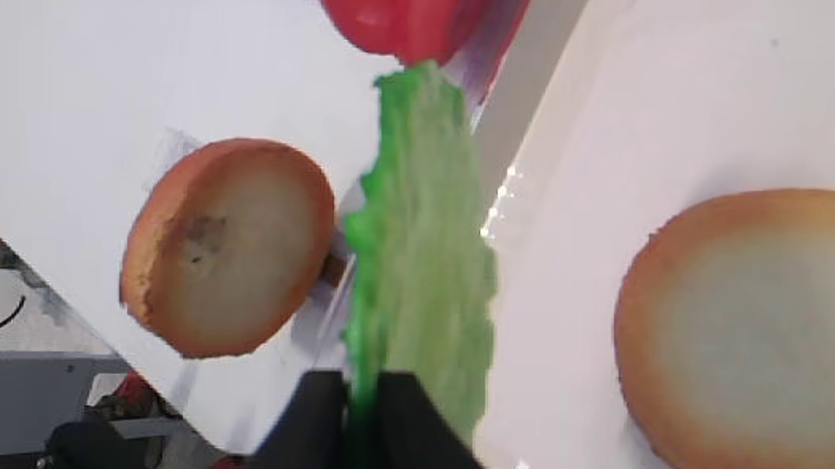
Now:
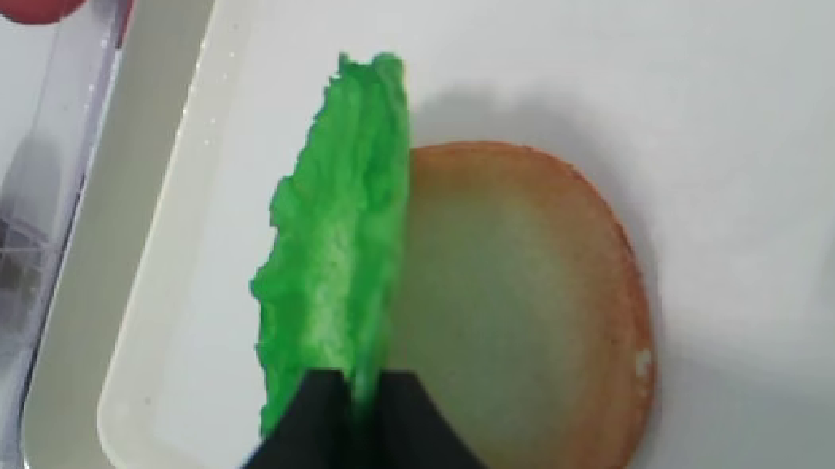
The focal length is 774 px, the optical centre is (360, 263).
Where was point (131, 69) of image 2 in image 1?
[489, 115]
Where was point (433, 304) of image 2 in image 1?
[767, 319]
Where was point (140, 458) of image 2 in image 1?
hidden
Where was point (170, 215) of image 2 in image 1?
[494, 237]
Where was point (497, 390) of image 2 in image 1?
[826, 396]
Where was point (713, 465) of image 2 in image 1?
out of view
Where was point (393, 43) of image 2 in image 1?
[725, 106]
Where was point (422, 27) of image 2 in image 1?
[755, 95]
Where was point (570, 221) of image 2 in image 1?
out of view
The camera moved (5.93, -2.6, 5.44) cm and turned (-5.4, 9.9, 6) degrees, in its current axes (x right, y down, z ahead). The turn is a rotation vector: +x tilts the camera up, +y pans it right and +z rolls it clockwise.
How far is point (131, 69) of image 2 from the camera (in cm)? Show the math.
In image 1: (489, 115)
Lens distortion: small
With the camera's turn undone = (489, 115) rotated by (5.4, -9.9, -6) degrees = (335, 34)
Parallax in x = 335 - 131 = 204 px
Pixels from centre = 335 - 360 = -25 px
Depth = (focal length · move right - pixels from centre · move ahead) / parallax = (774 · 5.93 - (-25) · 5.44) / 204 = (4589.82 - (-136)) / 204 = 4725.82 / 204 = 23.2 cm
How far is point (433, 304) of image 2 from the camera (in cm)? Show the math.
In image 1: (767, 319)
Lens distortion: small
With the camera's turn undone = (767, 319) rotated by (5.4, -9.9, -6) degrees = (609, 211)
Parallax in x = 609 - 433 = 176 px
Pixels from centre = 609 - 360 = 249 px
Depth = (focal length · move right - pixels from centre · move ahead) / parallax = (774 · 5.93 - 249 · 5.44) / 176 = (4589.82 - 1354.56) / 176 = 3235.26 / 176 = 18.4 cm
